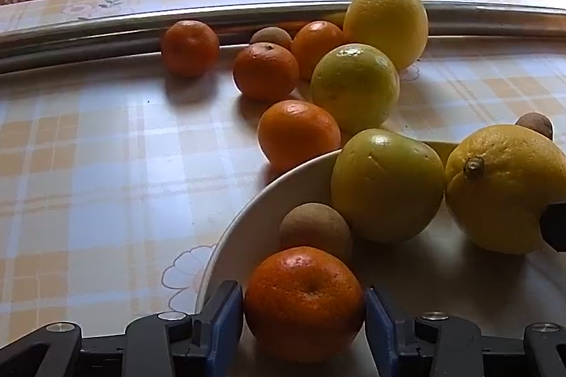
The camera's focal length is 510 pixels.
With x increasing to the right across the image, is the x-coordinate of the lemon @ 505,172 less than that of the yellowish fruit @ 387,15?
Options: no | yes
no
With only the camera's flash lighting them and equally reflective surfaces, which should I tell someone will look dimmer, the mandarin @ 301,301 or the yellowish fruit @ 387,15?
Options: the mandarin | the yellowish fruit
the yellowish fruit
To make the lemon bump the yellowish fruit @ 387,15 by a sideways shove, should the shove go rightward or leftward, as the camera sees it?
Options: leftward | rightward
leftward
